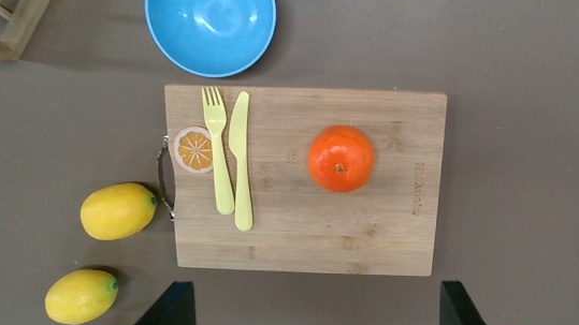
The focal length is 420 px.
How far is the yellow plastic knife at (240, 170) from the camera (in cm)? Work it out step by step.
Physical size ≈ 16.7 cm
Endpoints: (238, 97), (242, 230)
Size in pixels = sqrt((242 - 238)^2 + (230 - 97)^2) = 133 px
Distance from the camera = focal length * physical size / size in pixels = 420 * 16.7 / 133 = 52.7 cm
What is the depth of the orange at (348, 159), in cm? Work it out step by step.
Physical size ≈ 7.2 cm
Endpoints: (308, 159), (374, 159)
Size in pixels = 374 - 308 = 66 px
Distance from the camera = focal length * physical size / size in pixels = 420 * 7.2 / 66 = 45.8 cm
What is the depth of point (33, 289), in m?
0.557
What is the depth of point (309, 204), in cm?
51.7
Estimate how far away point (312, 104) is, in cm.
48.9
